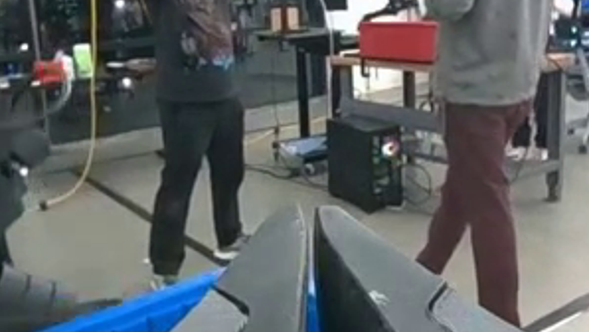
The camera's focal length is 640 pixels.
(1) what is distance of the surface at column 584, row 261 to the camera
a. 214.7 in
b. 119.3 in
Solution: b.
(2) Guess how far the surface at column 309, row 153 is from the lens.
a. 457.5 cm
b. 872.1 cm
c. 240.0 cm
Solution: a.
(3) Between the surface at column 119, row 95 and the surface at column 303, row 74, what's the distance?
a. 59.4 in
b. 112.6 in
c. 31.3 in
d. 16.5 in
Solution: a.
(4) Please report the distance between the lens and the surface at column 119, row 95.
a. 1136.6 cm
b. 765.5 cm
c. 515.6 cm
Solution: c.
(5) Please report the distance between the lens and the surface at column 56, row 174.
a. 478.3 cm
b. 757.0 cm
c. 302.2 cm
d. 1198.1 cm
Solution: a.
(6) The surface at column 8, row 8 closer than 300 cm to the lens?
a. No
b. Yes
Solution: a.
